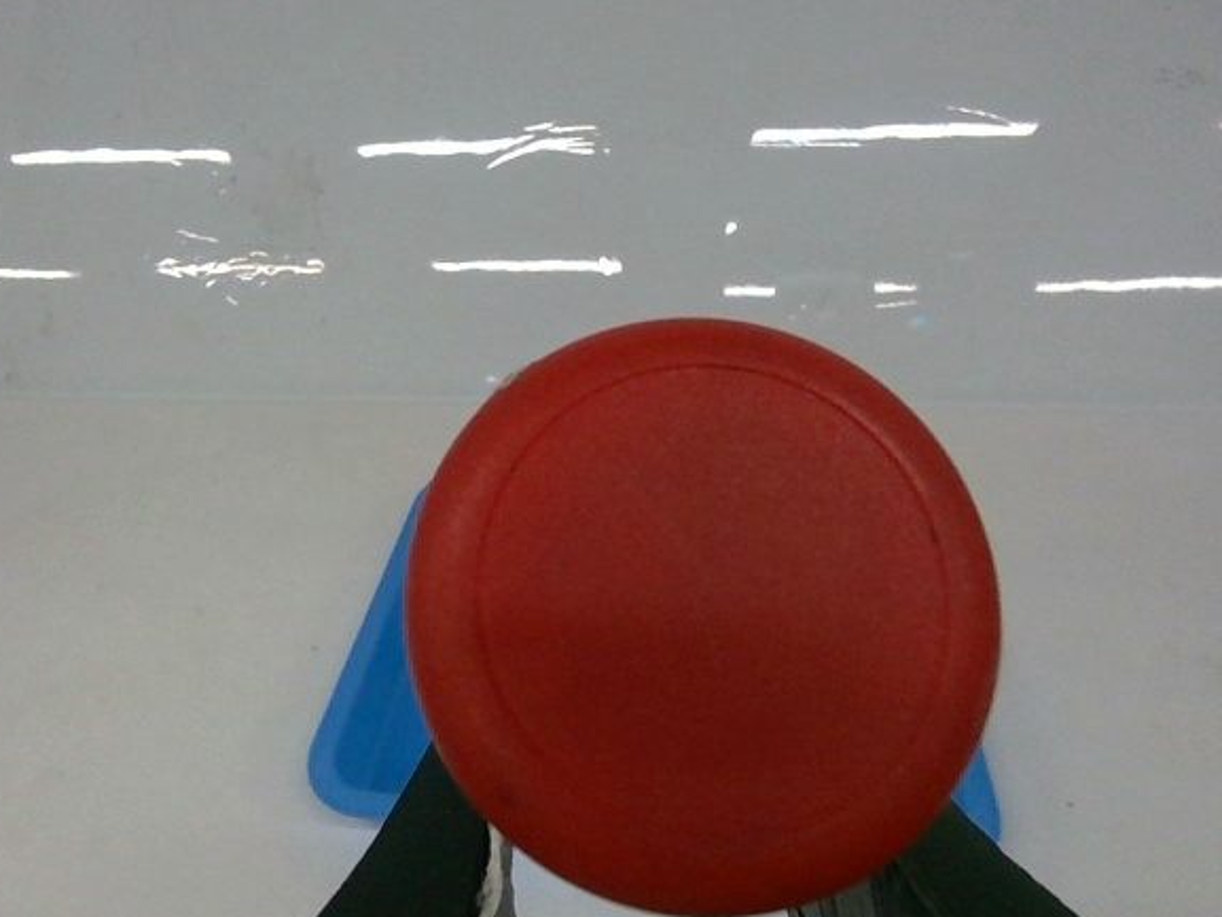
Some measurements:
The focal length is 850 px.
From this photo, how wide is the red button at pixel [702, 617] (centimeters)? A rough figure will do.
4 cm

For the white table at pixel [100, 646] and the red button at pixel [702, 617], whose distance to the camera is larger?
the white table

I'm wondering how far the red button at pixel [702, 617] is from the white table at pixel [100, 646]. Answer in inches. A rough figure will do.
23 in

